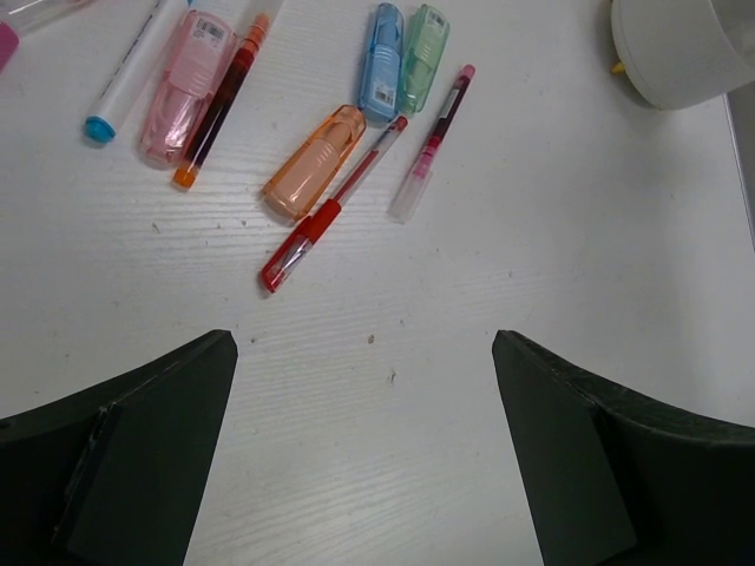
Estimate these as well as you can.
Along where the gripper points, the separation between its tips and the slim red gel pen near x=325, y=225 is 11.1 cm.
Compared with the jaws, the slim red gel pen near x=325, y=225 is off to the left.
